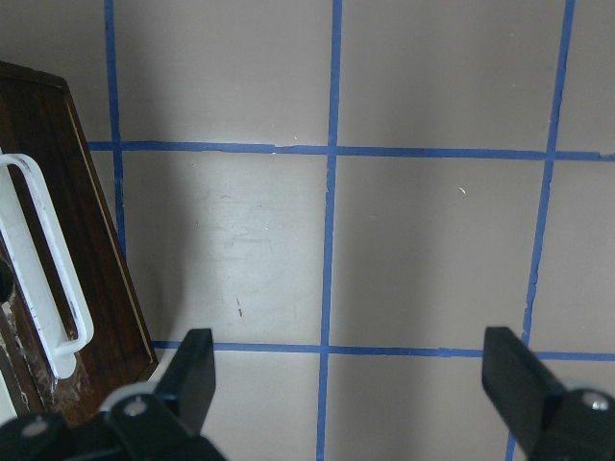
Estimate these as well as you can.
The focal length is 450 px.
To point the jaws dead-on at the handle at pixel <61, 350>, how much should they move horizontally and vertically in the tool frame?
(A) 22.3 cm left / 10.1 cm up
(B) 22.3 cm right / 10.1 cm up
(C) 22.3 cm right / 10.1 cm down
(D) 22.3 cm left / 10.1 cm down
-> (D) 22.3 cm left / 10.1 cm down
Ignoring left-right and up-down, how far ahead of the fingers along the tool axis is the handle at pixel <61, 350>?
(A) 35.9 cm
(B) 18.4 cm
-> (B) 18.4 cm
